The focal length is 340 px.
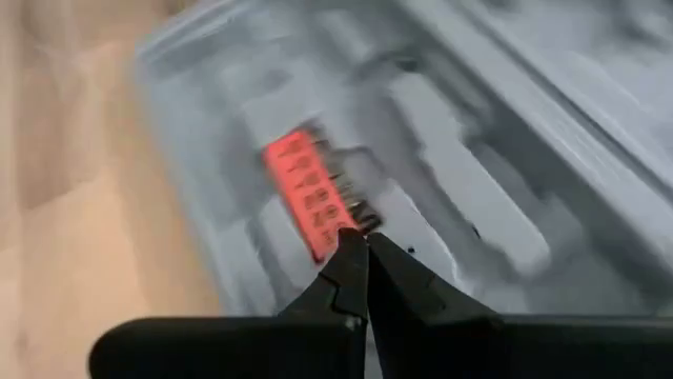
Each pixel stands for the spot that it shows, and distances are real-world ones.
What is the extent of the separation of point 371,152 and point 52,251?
156 millimetres

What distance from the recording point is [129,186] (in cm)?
16.2

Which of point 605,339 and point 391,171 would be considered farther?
point 391,171

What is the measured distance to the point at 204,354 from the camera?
3.5cm

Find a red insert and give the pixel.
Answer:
(310,195)

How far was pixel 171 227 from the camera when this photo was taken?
0.151 m

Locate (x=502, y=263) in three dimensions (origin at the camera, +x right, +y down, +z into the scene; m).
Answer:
(0.053, 0.024, 0.109)

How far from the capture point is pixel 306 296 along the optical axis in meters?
0.064

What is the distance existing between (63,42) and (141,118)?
92mm

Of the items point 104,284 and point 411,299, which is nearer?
point 411,299

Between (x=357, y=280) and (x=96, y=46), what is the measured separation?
0.728 feet

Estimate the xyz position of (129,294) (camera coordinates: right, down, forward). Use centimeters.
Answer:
(-8.8, 4.4, 14.4)

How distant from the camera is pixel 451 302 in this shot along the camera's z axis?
0.207ft

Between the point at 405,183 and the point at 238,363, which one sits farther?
the point at 405,183

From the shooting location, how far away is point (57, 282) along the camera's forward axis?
15.3 centimetres

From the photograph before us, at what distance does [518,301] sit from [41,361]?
0.616 feet

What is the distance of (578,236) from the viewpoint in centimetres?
10.8

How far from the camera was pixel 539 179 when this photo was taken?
11.4cm
